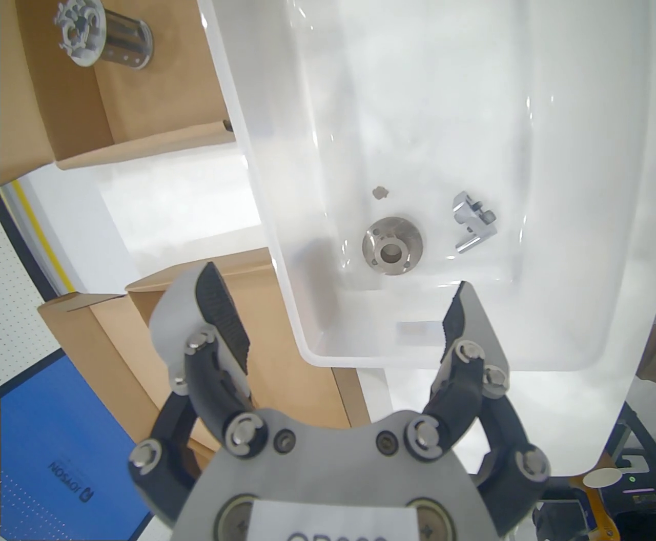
- I'd like to know which is nearer the camera: the tiny dark fragment at (x=379, y=192) or the point at (x=67, y=416).
Options: the tiny dark fragment at (x=379, y=192) | the point at (x=67, y=416)
- the tiny dark fragment at (x=379, y=192)
- I want to know how far the point at (x=80, y=487) is from the camera.
Options: 0.664m | 1.272m
- 1.272m
- checking depth order, the point at (x=184, y=191) or the angular metal bracket at (x=474, y=221) nearer the camera?
Options: the point at (x=184, y=191) | the angular metal bracket at (x=474, y=221)
- the angular metal bracket at (x=474, y=221)
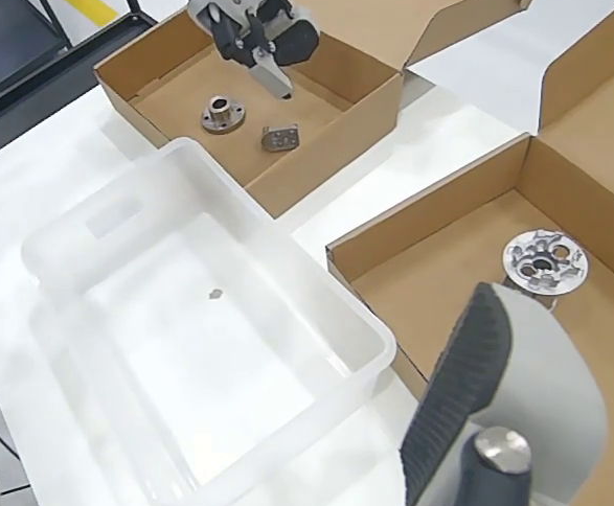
- I'd like to know which is nearer the camera: the point at (x=498, y=474) or the point at (x=103, y=194).
Options: the point at (x=498, y=474) | the point at (x=103, y=194)
- the point at (x=498, y=474)
- I want to know how far the point at (x=158, y=59) is from the camera.
Options: 0.335m | 0.946m | 0.669m | 0.473m
- 0.669m
- checking depth order, the point at (x=150, y=420) or the point at (x=20, y=311) nearer the camera?
Options: the point at (x=150, y=420) | the point at (x=20, y=311)
- the point at (x=150, y=420)
